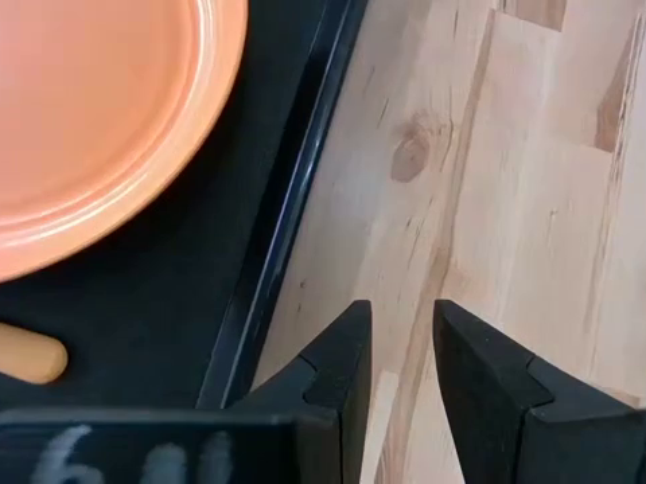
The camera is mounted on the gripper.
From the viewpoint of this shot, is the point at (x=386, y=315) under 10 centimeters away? no
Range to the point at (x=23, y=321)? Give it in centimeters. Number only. 20.2
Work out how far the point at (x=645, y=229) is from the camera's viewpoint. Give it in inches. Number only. 8.7
